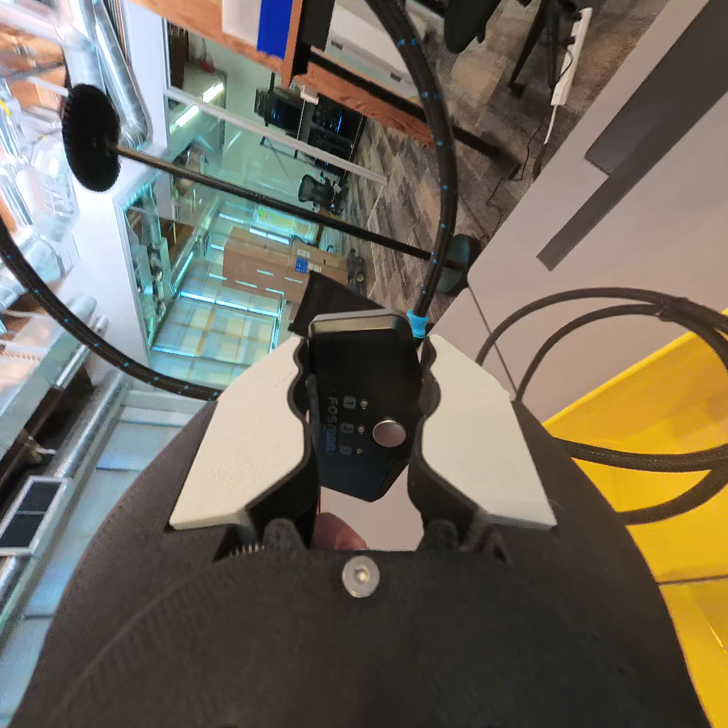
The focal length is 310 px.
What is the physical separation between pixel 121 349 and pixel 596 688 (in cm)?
488.3

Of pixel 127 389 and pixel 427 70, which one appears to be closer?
pixel 427 70

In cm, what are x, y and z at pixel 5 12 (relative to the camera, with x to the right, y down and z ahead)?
(-210.6, -206.8, 179.6)

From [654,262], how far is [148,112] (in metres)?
4.44

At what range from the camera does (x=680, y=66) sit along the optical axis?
14.34 inches

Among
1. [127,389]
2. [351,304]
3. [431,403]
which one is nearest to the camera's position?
[431,403]

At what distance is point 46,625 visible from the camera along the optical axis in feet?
10.27

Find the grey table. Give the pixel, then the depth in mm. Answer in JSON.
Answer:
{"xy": [614, 252], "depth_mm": 397}

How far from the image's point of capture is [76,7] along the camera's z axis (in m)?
1.85

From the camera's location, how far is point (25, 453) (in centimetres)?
321.6

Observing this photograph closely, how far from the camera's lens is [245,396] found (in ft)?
0.30

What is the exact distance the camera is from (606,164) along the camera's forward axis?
1.408 feet

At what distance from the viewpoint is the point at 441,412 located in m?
0.09

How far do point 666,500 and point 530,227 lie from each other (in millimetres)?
445

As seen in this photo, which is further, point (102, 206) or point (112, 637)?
point (102, 206)

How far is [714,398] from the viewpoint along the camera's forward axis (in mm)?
284

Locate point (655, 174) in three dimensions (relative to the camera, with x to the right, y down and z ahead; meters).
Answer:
(0.351, -0.228, 0.368)

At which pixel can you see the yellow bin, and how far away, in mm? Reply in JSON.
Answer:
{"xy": [646, 425], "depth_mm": 324}

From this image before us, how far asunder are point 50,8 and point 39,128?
0.79 m
